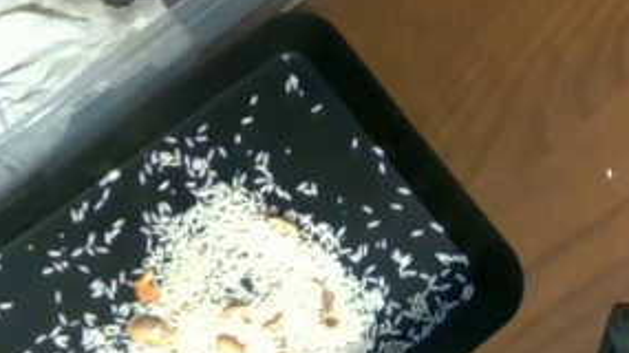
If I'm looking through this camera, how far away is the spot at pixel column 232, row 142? It's about 39.5 centimeters away.
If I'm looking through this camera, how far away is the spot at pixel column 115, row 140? It's about 37.9 centimeters away.
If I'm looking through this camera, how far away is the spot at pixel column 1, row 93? It's about 35.9 centimeters away.
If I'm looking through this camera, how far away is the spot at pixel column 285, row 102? It's about 40.2 centimeters away.
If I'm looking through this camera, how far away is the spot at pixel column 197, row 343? It's about 37.6 centimeters away.
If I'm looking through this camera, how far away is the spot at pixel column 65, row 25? It's about 36.1 centimeters away.
